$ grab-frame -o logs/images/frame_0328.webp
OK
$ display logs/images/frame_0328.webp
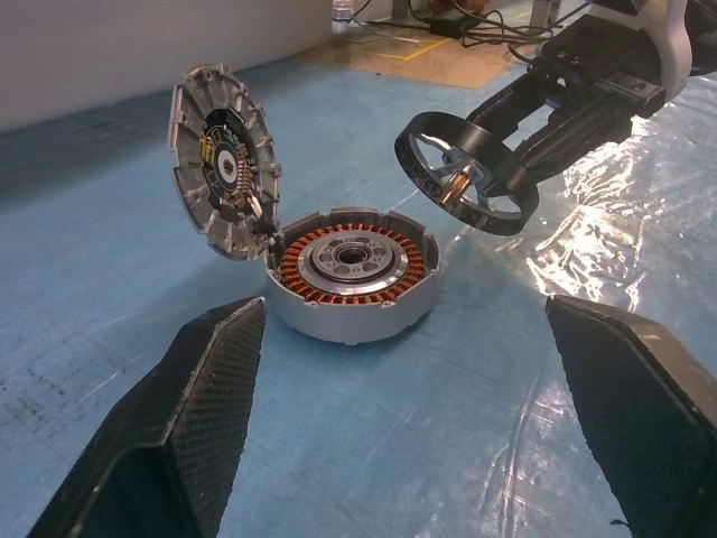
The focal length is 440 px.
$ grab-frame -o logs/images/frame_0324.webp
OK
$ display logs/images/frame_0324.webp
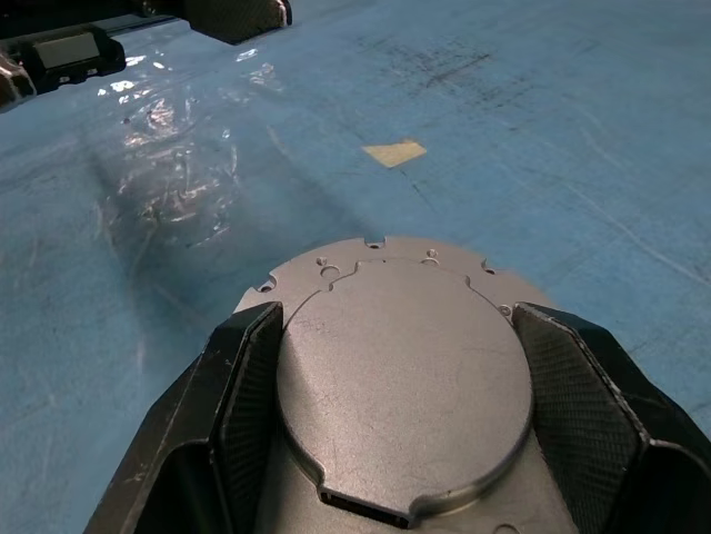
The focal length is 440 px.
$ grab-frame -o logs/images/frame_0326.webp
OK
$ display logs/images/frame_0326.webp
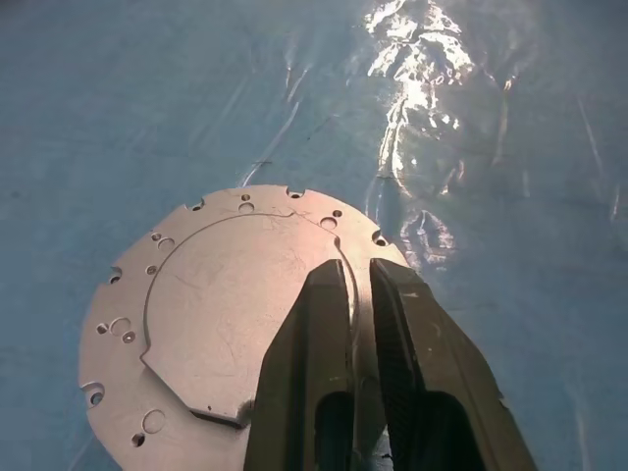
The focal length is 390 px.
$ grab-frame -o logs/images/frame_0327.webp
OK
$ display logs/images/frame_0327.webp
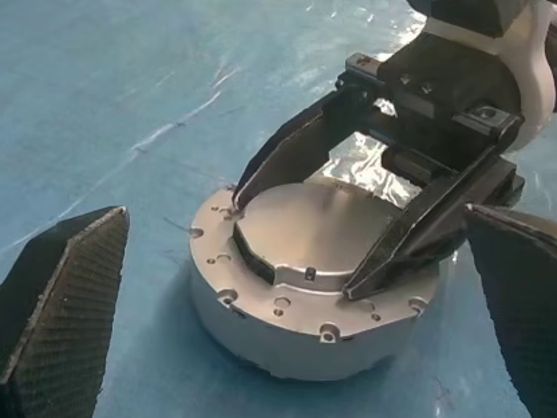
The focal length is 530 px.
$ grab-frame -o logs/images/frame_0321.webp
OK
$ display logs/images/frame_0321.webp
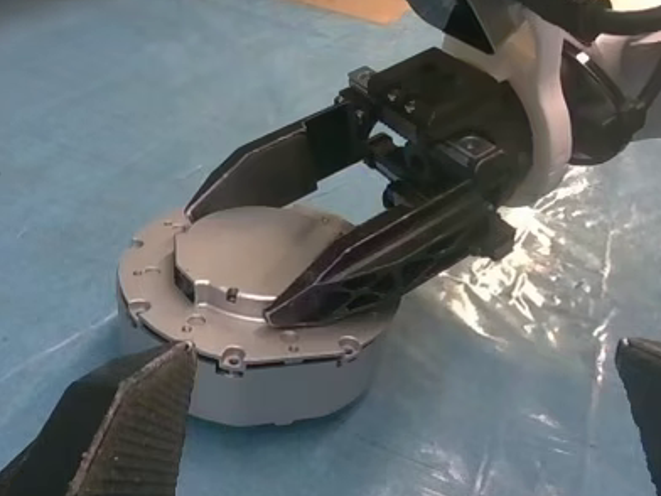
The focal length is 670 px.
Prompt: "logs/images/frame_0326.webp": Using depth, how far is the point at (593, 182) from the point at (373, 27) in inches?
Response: around 6.9 in

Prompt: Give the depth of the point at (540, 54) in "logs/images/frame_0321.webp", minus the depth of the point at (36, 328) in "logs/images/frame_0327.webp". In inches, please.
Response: 5.5 in

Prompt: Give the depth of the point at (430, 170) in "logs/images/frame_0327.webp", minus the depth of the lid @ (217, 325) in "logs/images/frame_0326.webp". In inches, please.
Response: 4.4 in

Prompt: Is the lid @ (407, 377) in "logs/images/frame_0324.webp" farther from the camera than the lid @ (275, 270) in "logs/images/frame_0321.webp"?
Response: no

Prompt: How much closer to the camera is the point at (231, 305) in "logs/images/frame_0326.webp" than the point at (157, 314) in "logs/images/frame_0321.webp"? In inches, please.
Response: 3.5 in

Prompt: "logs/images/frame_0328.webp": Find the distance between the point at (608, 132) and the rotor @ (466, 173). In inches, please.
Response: around 2.8 in

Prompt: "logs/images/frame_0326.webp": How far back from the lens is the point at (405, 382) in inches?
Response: around 2.6 in

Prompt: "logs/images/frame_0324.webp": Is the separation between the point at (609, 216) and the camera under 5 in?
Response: no

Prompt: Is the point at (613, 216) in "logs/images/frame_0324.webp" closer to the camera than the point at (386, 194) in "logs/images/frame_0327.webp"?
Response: yes

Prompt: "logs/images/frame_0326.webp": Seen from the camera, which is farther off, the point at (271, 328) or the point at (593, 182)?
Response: the point at (593, 182)

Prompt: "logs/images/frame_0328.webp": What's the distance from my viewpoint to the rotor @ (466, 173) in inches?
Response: around 9.3 in

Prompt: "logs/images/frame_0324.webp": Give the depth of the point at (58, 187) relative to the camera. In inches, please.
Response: around 10.5 in

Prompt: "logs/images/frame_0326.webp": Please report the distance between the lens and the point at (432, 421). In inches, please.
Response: around 2.5 in

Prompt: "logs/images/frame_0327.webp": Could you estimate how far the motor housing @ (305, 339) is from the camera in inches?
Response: around 6.8 in

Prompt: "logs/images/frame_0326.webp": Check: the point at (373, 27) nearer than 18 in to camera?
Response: yes

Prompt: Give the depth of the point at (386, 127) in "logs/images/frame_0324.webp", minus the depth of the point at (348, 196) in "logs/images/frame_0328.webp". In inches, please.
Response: -3.5 in

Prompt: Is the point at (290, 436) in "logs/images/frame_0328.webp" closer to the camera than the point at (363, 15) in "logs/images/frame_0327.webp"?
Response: yes

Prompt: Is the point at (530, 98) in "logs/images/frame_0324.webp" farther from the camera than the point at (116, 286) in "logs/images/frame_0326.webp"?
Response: yes

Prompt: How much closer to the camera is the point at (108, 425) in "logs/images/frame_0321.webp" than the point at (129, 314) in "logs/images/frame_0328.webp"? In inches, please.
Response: 6.8 in

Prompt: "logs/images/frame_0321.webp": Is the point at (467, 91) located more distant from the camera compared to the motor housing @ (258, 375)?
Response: yes

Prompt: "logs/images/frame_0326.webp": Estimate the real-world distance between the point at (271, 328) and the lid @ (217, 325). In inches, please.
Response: around 0.6 in

